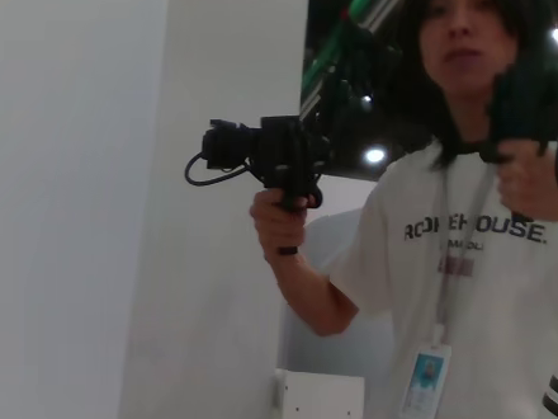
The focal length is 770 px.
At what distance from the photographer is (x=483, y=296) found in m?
1.06

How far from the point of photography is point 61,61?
2.594ft

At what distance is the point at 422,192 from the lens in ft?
3.86

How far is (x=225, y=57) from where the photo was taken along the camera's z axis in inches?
66.81

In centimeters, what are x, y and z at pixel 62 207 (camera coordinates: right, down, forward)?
(-21.4, -0.2, 76.9)

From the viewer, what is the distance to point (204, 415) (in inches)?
63.23

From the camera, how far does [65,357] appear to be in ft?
2.46

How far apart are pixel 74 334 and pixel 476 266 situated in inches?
22.81

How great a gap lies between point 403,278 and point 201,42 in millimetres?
789

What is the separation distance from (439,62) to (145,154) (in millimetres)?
518

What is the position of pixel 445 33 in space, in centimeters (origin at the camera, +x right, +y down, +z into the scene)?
(23.9, -25.2, 111.0)

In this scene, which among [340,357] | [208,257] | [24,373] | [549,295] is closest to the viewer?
[24,373]

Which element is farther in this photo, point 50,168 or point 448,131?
point 448,131

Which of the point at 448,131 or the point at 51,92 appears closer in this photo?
the point at 51,92

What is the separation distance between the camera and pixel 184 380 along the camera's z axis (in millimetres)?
1594

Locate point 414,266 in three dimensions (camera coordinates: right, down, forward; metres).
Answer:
(0.202, 0.085, 1.159)

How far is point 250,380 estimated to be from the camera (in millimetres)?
1646

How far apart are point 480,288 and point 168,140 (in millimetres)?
807

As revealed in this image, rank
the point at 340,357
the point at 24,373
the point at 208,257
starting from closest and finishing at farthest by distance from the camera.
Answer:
1. the point at 24,373
2. the point at 208,257
3. the point at 340,357

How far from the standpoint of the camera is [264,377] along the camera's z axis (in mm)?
1658

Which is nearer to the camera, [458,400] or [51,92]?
[51,92]

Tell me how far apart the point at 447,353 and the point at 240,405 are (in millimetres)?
679

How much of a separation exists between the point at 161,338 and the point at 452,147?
74.1 centimetres
